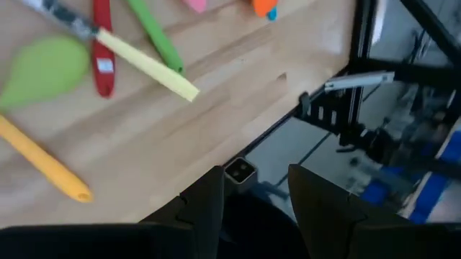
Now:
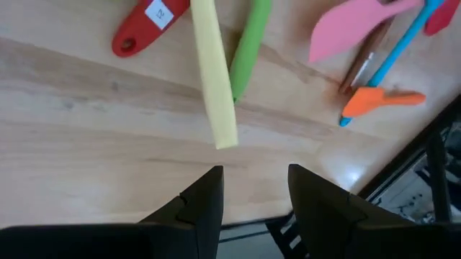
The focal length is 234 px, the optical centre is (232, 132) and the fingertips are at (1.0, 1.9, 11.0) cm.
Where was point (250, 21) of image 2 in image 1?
[144, 24]
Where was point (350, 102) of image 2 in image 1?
[255, 3]
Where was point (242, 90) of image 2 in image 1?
[178, 61]
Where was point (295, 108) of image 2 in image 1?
[227, 39]
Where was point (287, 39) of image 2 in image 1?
[178, 11]
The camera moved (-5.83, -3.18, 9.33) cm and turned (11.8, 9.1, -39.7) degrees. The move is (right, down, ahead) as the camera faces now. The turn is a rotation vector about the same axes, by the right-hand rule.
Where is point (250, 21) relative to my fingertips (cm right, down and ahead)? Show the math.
In image 1: (144, 24)
Lens distortion: small
Corrected for the turn = (144, 24) rotated by (-11.8, -9.1, 39.7) degrees = (184, 31)
Shift in x = 184 - 250 = -66 px
Pixels from centre = 184 - 232 = -48 px
Depth = (focal length * move right - pixels from centre * move ahead) / shift = (234 * (-5.83) - (-48) * 9.33) / (-66) = (-1364.22 - (-447.84)) / (-66) = -916.38 / (-66) = 13.9 cm
Right of the camera = (x - centre x) * depth / focal length = (250 - 232) * 13.9 / 234 = 1.1 cm
Down from the camera = (y - centre y) * depth / focal length = (21 - 132) * 13.9 / 234 = -6.6 cm
From the fingertips = (right, down, depth) - fingertips = (1.1, -6.6, 13.9) - (1.0, 1.9, 11.0) = (0.1, -8.5, 2.9) cm
Would closing now pinch that exact spot? no
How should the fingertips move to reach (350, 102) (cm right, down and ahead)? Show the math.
In image 1: (255, 3)
Lens distortion: small
Corrected for the turn = (255, 3) rotated by (-11.8, -9.1, 39.7) degrees = (274, 87)
Shift in x = 274 - 350 = -76 px
Pixels from centre = 274 - 232 = 42 px
Depth = (focal length * move right - pixels from centre * move ahead) / shift = (234 * (-5.83) - 42 * 9.33) / (-76) = (-1364.22 - 391.86) / (-76) = -1756.08 / (-76) = 23.1 cm
Right of the camera = (x - centre x) * depth / focal length = (350 - 232) * 23.1 / 234 = 11.6 cm
Down from the camera = (y - centre y) * depth / focal length = (102 - 132) * 23.1 / 234 = -3.0 cm
From the fingertips = (right, down, depth) - fingertips = (11.6, -3.0, 23.1) - (1.0, 1.9, 11.0) = (10.6, -4.9, 12.1) cm
Would closing now pinch that exact spot? no
